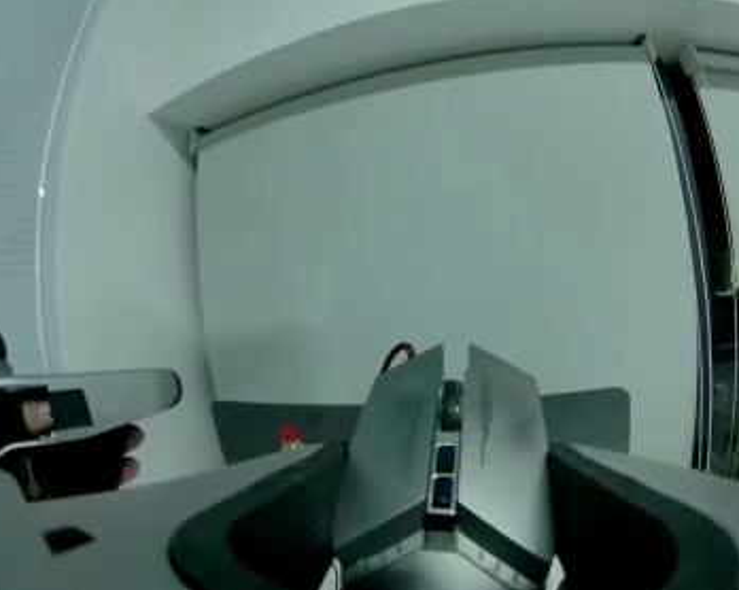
Compare the depth of the spot at pixel (578, 158) and the mouse at (444, 542). Which is farther? Answer in a sentence. -> The spot at pixel (578, 158) is further.
Compare the depth of the spot at pixel (209, 408) and the spot at pixel (595, 332). Which is farther? Answer in a sentence. -> The spot at pixel (209, 408) is further.
Compare the depth of the spot at pixel (200, 105) and the spot at pixel (385, 465). Which is farther? Answer in a sentence. -> The spot at pixel (200, 105) is further.
Compare the depth of the spot at pixel (659, 406) and the spot at pixel (168, 221). Which is farther? Answer in a sentence. -> The spot at pixel (168, 221) is further.
Please give distance of the spot at pixel (209, 408) from the mouse at (444, 542). Answer in millimetres. Tell me briefly. -> 998mm
Give me the direct distance from the spot at pixel (200, 105) to the spot at pixel (168, 221). Answer in millimetres. Answer in a sentence. -> The distance is about 333mm.
